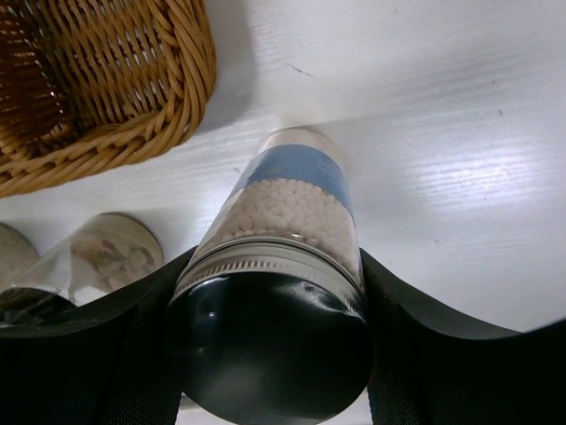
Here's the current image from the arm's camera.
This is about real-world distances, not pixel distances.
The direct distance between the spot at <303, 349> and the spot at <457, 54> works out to 18.3 centimeters.
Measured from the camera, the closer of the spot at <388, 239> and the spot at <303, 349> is the spot at <303, 349>.
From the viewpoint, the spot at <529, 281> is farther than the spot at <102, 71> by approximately 4.1 centimeters.
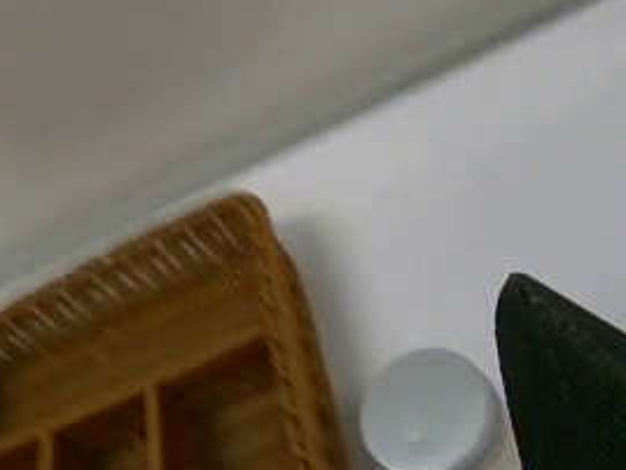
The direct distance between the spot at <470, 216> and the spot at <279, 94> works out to 21.0 centimeters.
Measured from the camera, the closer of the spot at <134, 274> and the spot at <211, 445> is the spot at <211, 445>.
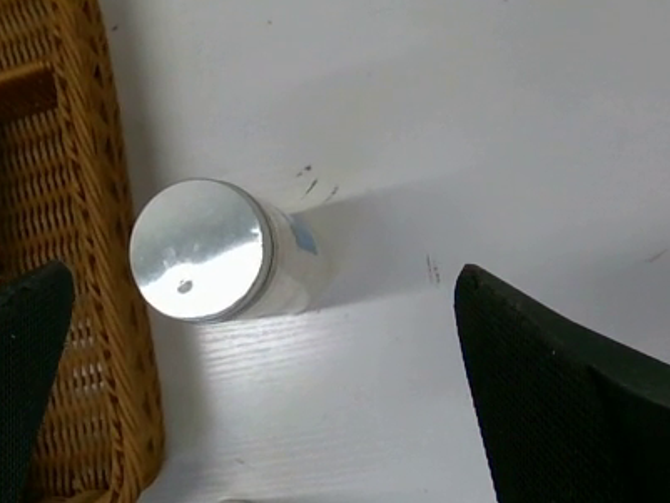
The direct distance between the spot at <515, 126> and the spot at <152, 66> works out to 23.7 centimeters.
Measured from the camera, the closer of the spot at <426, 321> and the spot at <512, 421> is the spot at <512, 421>.
